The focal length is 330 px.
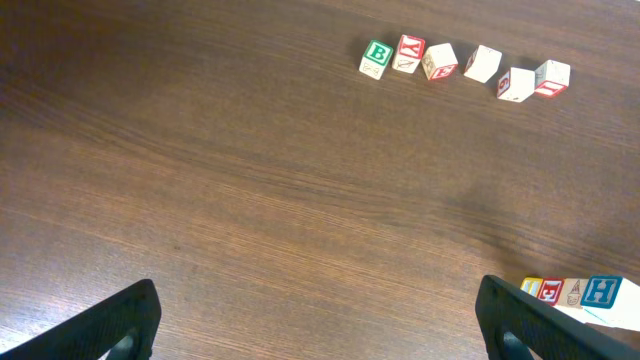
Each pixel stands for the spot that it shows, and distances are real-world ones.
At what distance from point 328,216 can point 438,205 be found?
5.22 inches

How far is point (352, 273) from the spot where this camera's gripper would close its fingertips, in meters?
0.28

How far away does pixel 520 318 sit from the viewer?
0.250 ft

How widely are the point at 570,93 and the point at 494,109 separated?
0.11 metres

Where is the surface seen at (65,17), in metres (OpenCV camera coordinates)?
(-0.339, -0.217, 0.427)

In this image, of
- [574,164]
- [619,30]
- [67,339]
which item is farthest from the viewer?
[619,30]

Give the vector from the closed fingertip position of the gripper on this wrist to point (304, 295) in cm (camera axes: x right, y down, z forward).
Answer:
(-1.7, 9.2, 26.1)

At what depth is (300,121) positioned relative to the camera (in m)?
0.41

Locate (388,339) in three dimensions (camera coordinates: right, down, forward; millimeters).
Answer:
(73, 171, 349)

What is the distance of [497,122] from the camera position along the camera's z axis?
0.42 meters

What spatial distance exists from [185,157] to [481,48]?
39.2cm

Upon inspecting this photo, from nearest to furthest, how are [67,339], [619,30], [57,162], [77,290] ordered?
1. [67,339]
2. [77,290]
3. [57,162]
4. [619,30]

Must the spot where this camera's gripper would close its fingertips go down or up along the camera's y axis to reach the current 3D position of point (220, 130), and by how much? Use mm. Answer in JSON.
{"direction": "up", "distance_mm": 96}

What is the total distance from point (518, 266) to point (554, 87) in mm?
232

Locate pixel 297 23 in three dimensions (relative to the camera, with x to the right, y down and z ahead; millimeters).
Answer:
(-32, -215, 441)

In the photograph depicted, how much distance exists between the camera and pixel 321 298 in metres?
0.36

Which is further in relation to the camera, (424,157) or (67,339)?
(424,157)

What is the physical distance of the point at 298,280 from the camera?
36.0cm

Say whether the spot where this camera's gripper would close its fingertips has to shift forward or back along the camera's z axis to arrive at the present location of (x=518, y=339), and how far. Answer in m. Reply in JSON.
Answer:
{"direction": "back", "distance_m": 0.017}

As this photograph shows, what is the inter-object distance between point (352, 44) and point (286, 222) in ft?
0.83

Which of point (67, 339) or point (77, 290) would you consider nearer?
point (67, 339)

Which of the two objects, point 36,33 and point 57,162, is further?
point 36,33

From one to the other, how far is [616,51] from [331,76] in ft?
1.34

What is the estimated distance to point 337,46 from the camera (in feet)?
1.43

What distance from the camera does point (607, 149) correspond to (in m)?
0.42

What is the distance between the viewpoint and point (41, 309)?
33.9 cm

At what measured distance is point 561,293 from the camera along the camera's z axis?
30.9 cm
